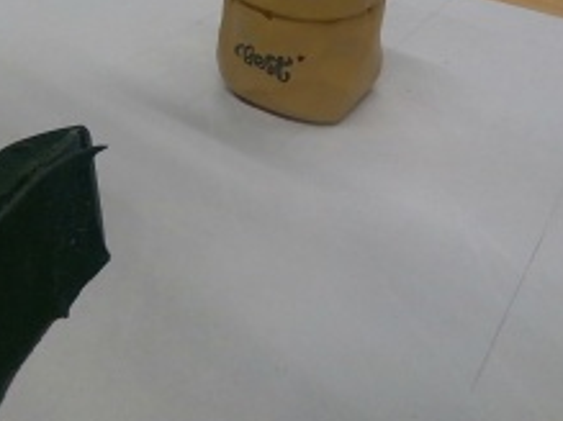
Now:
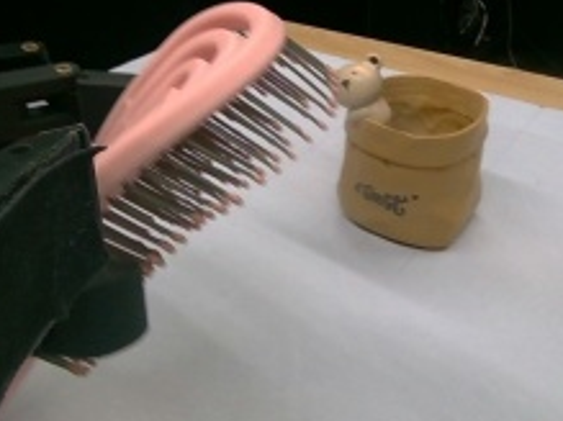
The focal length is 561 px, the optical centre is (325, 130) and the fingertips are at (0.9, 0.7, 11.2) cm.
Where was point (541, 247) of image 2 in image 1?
[443, 125]
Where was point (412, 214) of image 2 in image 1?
[298, 79]
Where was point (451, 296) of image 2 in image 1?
[336, 172]
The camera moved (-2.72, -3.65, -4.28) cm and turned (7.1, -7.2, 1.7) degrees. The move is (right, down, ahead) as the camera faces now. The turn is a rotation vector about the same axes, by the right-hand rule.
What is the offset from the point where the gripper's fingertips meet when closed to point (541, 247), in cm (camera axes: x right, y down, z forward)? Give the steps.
In image 1: (443, 125)
Lens distortion: small
Without the rotation = (443, 125) rotated by (-7.1, 7.2, -1.7) degrees = (521, 191)
Shift in y = 191 - 247 = -56 px
Pixels from centre = 191 - 130 = 61 px
Depth = (focal length * move down - pixels from centre * move ahead) / shift = (561 * (-3.65) - 61 * (-4.28)) / (-56) = (-2047.65 - (-261.08)) / (-56) = -1786.57 / (-56) = 31.9 cm
Right of the camera = (x - centre x) * depth / focal length = (541 - 325) * 31.9 / 561 = 12.3 cm
Down from the camera = (y - centre y) * depth / focal length = (247 - 130) * 31.9 / 561 = 6.7 cm
From the fingertips = (right, down, depth) - fingertips = (12.3, 6.7, 31.9) - (0.9, 0.7, 11.2) = (11.4, 6.0, 20.7) cm
Between the fingers? no
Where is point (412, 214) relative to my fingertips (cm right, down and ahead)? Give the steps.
In image 1: (298, 79)
Lens distortion: small
Without the rotation = (298, 79) rotated by (-7.1, 7.2, -1.7) degrees = (368, 148)
Shift in y = 148 - 214 = -66 px
Pixels from centre = 148 - 130 = 18 px
Depth = (focal length * move down - pixels from centre * move ahead) / shift = (561 * (-3.65) - 18 * (-4.28)) / (-66) = (-2047.65 - (-77.04)) / (-66) = -1970.61 / (-66) = 29.9 cm
Right of the camera = (x - centre x) * depth / focal length = (412 - 325) * 29.9 / 561 = 4.6 cm
Down from the camera = (y - centre y) * depth / focal length = (214 - 130) * 29.9 / 561 = 4.5 cm
From the fingertips = (right, down, depth) - fingertips = (4.6, 4.5, 29.9) - (0.9, 0.7, 11.2) = (3.7, 3.8, 18.7) cm
Between the fingers? no
